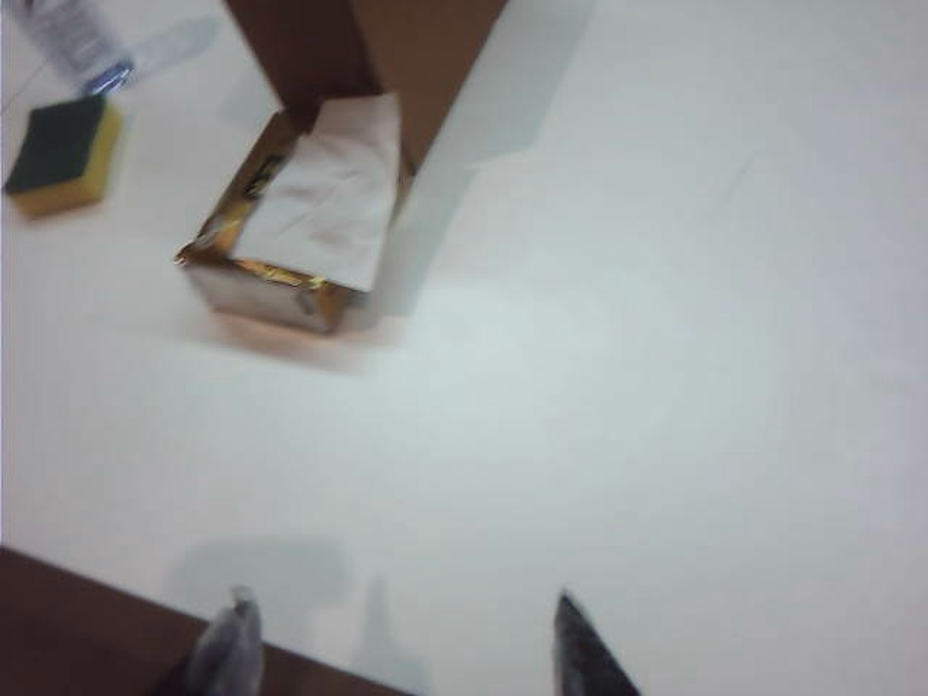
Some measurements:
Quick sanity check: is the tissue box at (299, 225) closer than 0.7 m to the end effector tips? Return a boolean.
true
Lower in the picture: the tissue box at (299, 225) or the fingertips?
the fingertips
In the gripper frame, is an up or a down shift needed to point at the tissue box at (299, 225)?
down
